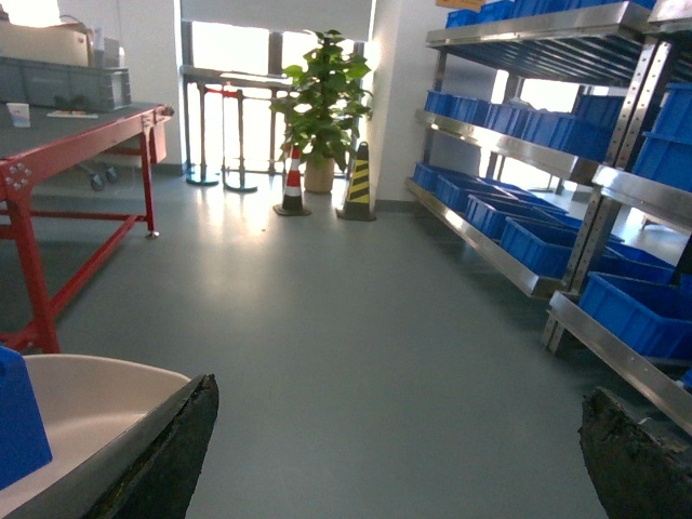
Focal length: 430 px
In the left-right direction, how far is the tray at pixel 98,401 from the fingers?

183mm to the left

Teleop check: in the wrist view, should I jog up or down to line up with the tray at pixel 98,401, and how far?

153mm down

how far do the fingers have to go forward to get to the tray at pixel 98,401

around 125mm

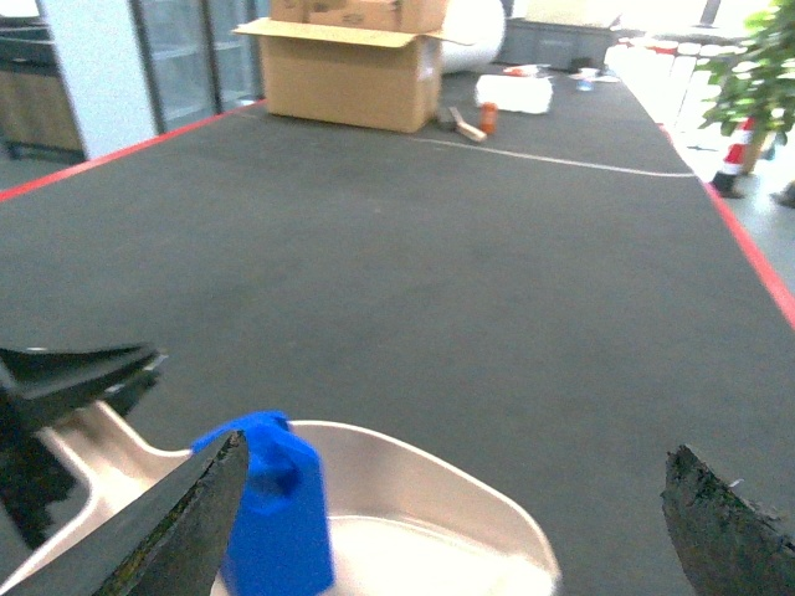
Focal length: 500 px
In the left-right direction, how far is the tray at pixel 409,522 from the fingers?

9mm to the left

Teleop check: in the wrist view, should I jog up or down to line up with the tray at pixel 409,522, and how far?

165mm down

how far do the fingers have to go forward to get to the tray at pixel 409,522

around 97mm

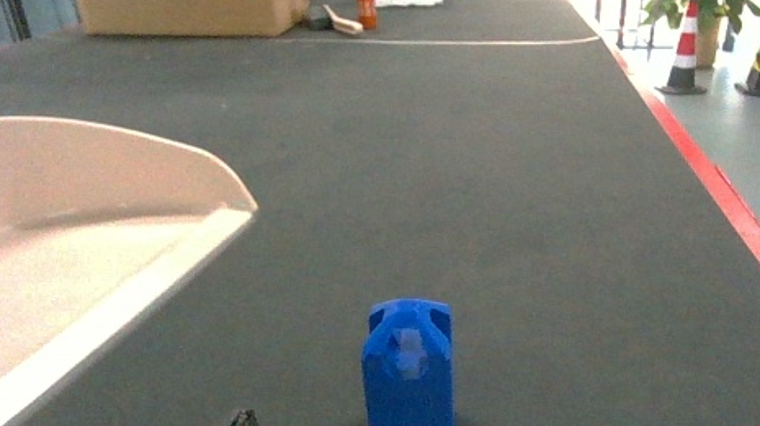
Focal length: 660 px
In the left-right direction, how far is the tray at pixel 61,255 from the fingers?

226mm to the left

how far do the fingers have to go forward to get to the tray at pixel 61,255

around 216mm

